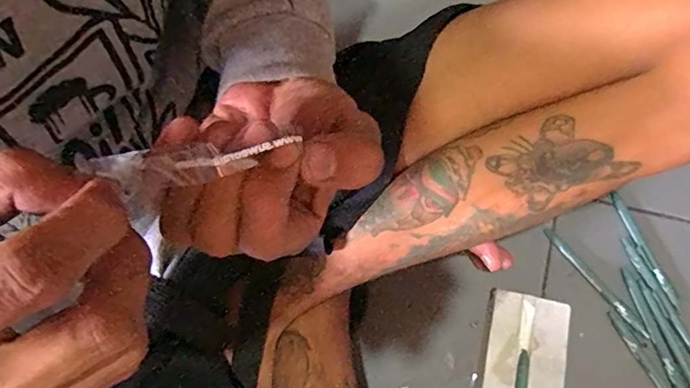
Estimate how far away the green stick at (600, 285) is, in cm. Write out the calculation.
Edges: (543, 231), (649, 336)
Real size ≈ 15.8 cm
Apparent size = √((649 - 543)² + (336 - 231)²) = 149 px
Focal length ≈ 510 px
Depth = focal length · real size / apparent size = 510 · 15.8 / 149 = 54.1 cm
